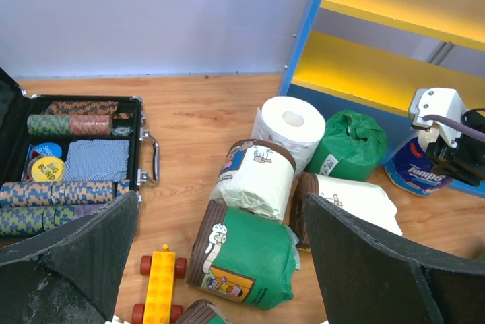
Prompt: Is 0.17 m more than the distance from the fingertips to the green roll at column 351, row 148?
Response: No.

